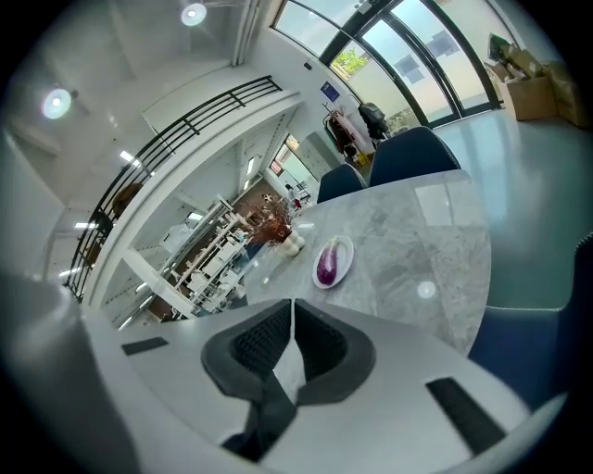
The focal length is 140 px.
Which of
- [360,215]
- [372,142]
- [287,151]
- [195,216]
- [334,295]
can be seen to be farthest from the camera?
[287,151]

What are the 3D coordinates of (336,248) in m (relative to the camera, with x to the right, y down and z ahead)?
(0.118, 0.043, 0.398)

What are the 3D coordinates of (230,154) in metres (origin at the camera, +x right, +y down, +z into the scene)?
(-1.841, -2.228, 3.391)

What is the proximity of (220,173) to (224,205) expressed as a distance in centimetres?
195.3

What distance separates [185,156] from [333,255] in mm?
3083

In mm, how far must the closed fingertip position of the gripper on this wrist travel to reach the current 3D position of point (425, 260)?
251

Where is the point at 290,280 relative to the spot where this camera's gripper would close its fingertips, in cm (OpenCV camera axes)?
(-1.3, 11.2, 36.9)

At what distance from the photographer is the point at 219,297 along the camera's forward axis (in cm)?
271.4

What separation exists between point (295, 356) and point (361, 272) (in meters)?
0.231

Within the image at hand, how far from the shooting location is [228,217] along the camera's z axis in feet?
9.216

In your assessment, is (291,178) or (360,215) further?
(291,178)

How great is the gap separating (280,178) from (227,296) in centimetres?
404.3

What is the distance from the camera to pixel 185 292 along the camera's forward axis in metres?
2.473

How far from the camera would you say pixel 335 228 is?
51.4 cm

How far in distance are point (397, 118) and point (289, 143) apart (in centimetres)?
342.7

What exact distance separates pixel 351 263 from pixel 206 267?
9.220 feet

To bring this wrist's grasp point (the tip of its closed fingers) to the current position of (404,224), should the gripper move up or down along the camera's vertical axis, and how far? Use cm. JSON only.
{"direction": "up", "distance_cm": 7.5}

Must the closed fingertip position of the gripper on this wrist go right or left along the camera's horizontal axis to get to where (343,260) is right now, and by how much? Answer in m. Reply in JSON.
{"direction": "right", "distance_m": 0.131}

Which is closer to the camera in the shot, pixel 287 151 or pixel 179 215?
pixel 179 215

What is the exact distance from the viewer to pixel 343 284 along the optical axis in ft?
0.994

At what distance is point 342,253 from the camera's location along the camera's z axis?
0.379 metres

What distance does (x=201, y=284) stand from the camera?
236.9cm

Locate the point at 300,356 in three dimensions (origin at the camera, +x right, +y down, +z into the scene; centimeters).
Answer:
(0.9, 24.8, 22.9)

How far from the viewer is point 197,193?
3.553m

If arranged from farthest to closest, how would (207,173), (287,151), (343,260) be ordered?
(287,151), (207,173), (343,260)

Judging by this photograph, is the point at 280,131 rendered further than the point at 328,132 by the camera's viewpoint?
Yes

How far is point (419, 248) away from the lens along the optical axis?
0.218m
